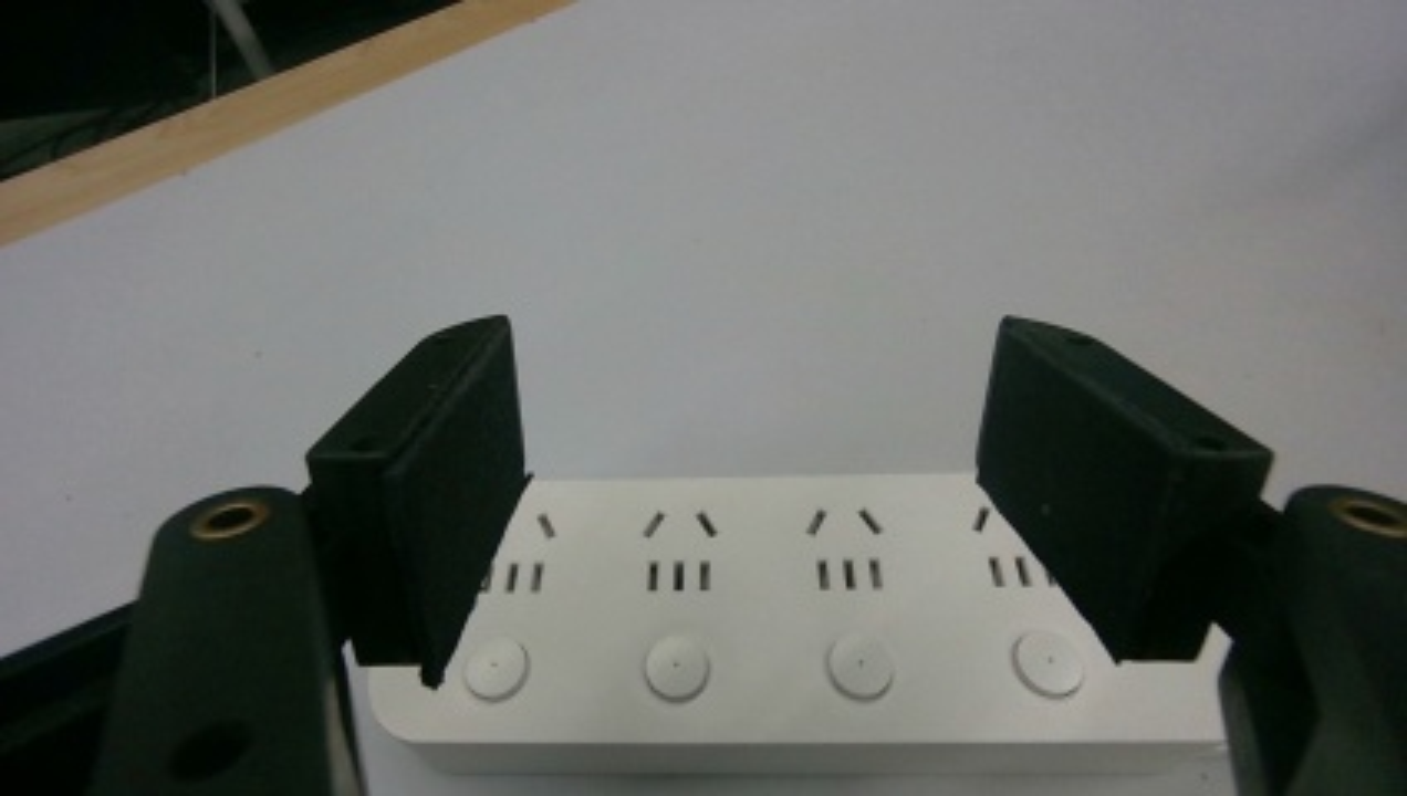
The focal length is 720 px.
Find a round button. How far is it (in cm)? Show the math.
Position in the image: (496, 671)
Endpoints: (477, 650), (515, 687)
Span in the image = sqrt((515 - 477)^2 + (687 - 650)^2) = 53 px
Real span ≈ 1.3 cm
Depth = focal length * real span / span in the image = 720 * 1.3 / 53 = 17.7 cm
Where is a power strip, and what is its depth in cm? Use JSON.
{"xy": [735, 625], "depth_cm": 17.1}
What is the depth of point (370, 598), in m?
0.08
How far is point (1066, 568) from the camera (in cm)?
9.1
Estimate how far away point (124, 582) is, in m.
0.22
